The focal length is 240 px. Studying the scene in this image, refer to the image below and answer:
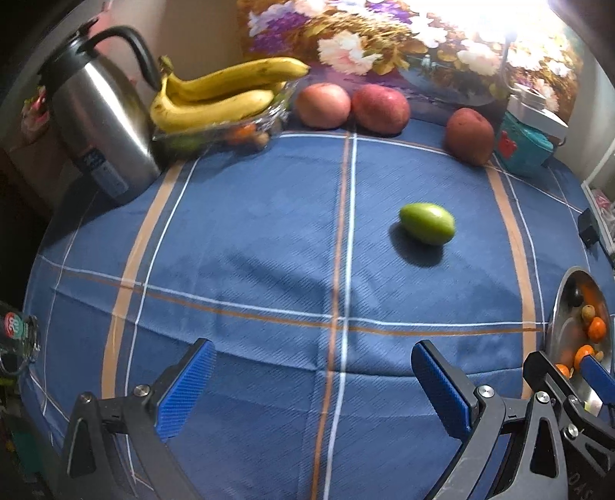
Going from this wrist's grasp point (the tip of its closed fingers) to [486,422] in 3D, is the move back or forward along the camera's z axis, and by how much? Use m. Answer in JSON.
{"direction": "back", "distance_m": 0.083}

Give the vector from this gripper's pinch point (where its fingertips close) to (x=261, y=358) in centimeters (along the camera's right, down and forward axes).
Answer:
(-3.8, 3.2, 3.9)

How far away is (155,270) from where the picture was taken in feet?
0.67

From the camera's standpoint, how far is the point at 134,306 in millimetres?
189

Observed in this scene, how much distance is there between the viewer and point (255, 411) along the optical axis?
0.15 meters

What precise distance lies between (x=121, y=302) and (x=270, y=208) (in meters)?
0.19

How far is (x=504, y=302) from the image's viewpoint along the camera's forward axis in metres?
0.17

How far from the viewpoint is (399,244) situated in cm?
20.2

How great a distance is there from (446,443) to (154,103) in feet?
1.60

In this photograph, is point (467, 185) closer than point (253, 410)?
No

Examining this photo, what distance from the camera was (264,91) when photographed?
21.5cm

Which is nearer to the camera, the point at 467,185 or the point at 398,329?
the point at 398,329

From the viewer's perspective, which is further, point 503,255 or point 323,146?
point 323,146

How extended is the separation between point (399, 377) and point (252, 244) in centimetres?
16.8

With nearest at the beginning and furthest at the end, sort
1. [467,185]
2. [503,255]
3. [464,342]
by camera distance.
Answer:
[464,342] → [503,255] → [467,185]

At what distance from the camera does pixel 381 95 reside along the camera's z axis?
220 mm

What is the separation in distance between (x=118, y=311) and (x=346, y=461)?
10.20 inches

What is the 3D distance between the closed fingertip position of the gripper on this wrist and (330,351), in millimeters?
49

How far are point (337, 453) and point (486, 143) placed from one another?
0.36 meters

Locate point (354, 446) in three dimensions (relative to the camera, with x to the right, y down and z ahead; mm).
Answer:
(32, 132, 140)

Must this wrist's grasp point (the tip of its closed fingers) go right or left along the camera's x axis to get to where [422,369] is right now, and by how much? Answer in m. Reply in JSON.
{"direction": "right", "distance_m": 0.052}

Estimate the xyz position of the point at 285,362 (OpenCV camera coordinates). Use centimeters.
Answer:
(-2.0, 6.9, 16.8)

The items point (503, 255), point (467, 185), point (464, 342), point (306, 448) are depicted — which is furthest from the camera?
point (467, 185)

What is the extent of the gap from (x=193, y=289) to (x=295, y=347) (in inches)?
4.14

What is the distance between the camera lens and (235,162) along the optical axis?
251 mm

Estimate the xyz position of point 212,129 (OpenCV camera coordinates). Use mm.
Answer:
(-111, -159, 215)

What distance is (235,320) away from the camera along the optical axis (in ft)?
0.60
